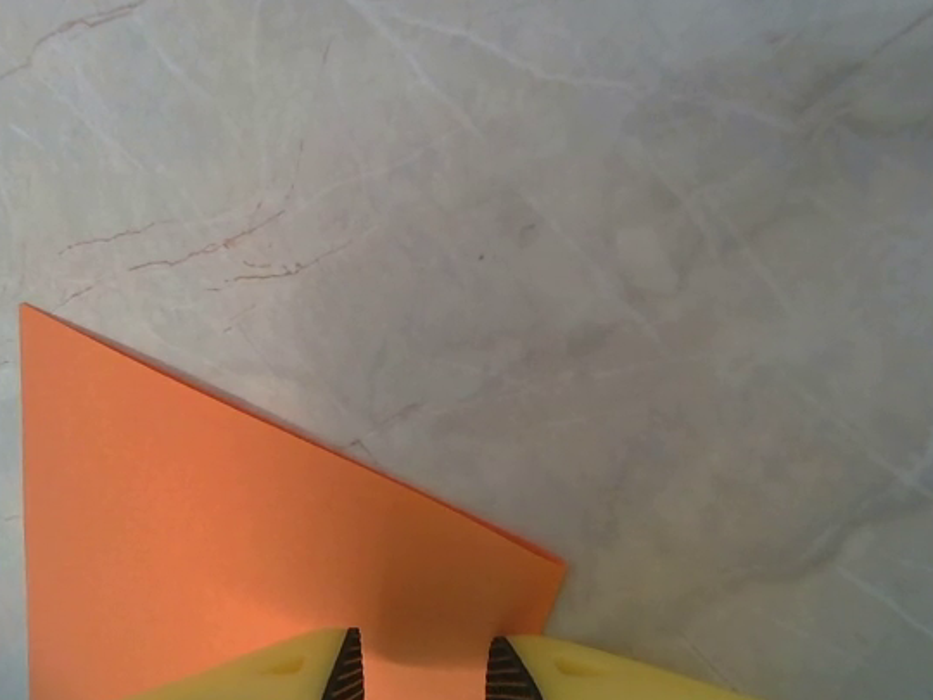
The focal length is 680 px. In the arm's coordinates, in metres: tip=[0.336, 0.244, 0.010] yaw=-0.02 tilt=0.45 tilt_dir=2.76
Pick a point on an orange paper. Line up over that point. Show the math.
Orange paper: pixel (197, 534)
Where the gripper would land: (440, 651)
Error right in the image: about -0.042 m
Error up in the image: about 0.009 m
Image right, in the arm's axes = (cos(yaw), sin(yaw)) = (cos(-0.02), sin(-0.02)) = (1.000, -0.020)
Image up, in the arm's axes = (-sin(yaw), cos(yaw)) = (0.020, 1.000)
Move = error right * image right + error up * image up = -0.042 * (1.000, -0.020) + 0.009 * (0.020, 1.000) = (-0.042, 0.010) m
Goal = tip + move = (0.336, 0.244) + (-0.042, 0.010) = (0.294, 0.254) m
Distance to move = sqrt((-0.042)^2 + 0.010^2) = 0.043 m
Lined up already (within 0.02 m)? 0.043 >= 0.02, so no
